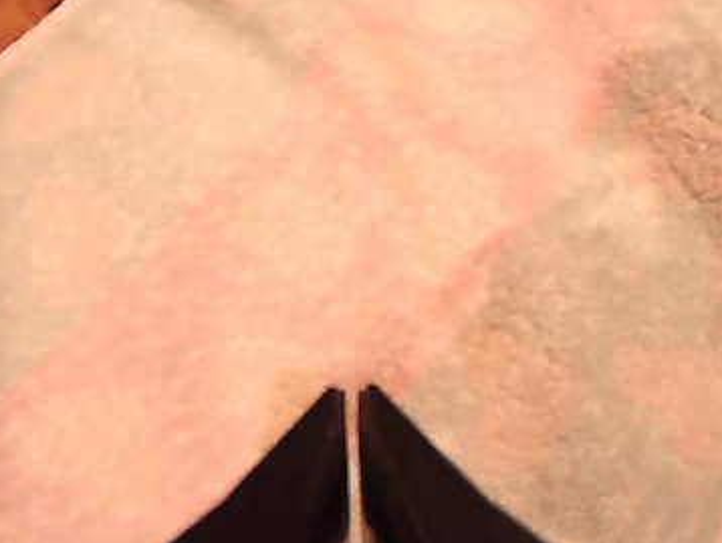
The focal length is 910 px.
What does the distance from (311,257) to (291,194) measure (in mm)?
21

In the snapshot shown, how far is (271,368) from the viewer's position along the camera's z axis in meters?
0.235

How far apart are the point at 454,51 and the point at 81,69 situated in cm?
11.6

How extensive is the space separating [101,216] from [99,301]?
0.087 feet

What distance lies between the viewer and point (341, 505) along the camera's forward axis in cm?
11.6

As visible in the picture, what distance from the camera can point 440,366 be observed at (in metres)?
0.236

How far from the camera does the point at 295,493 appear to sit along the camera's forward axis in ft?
0.326

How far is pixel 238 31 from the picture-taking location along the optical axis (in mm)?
284

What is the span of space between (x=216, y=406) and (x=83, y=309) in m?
0.046

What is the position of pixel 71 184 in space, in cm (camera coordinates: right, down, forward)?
(-8.3, -2.5, 25.9)

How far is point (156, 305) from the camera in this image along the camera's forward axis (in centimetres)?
24.2

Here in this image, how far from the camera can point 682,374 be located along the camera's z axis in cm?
23.7

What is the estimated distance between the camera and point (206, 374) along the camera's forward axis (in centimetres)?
23.4

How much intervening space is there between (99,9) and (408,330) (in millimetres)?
146

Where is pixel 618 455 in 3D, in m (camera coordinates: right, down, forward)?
(0.062, 0.045, 0.227)

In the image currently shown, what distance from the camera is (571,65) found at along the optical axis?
277mm

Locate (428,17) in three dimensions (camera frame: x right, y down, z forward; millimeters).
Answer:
(21, -81, 287)

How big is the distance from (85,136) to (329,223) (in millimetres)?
78

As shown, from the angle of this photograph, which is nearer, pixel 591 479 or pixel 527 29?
pixel 591 479
